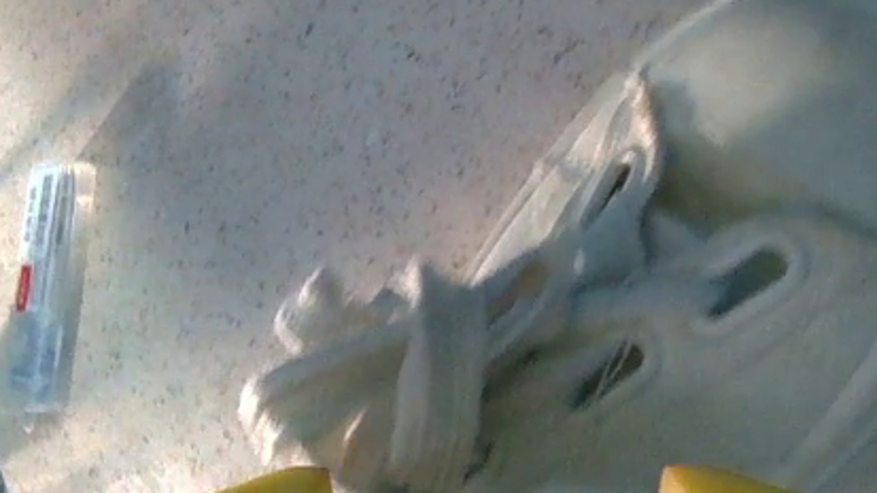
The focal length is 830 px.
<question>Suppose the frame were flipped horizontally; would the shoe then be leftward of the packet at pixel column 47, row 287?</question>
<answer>yes</answer>
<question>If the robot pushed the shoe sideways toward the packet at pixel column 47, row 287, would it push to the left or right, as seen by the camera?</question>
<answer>left</answer>
